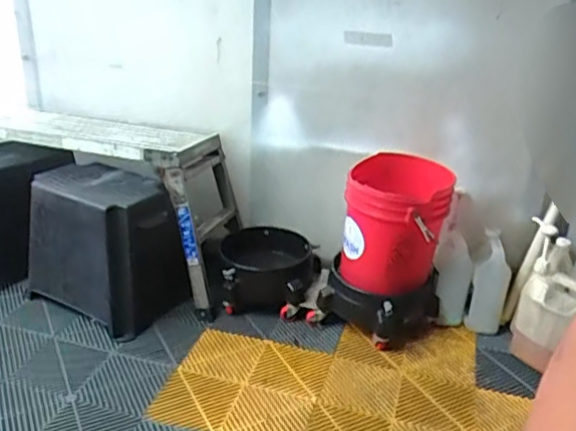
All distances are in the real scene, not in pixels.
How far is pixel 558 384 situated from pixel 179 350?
151.3 cm

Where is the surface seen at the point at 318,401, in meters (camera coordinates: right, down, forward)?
(0.079, 0.478, 1.498)

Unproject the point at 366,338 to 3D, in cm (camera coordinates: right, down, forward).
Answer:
(23.4, 36.4, 172.8)

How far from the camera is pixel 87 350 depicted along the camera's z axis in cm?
163.3

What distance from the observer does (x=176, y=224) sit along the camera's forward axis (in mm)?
1705

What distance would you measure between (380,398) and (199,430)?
1.561 ft

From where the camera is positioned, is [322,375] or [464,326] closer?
[322,375]

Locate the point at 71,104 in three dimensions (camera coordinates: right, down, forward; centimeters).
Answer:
(-83.5, -42.8, 225.0)

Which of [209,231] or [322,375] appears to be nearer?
[322,375]

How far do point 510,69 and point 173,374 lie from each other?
130.4 centimetres

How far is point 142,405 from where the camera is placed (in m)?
1.48

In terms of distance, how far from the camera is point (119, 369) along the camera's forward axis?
62.68 inches

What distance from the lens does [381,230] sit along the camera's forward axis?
1.55m

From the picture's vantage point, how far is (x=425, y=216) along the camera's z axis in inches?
61.62

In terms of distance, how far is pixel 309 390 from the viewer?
1.53m

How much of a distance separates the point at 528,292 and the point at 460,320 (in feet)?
0.78

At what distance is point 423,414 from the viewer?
1476 mm

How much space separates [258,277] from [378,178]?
49.1cm

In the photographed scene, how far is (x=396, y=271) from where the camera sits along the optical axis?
5.254ft

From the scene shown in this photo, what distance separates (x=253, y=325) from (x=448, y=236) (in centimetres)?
65.8
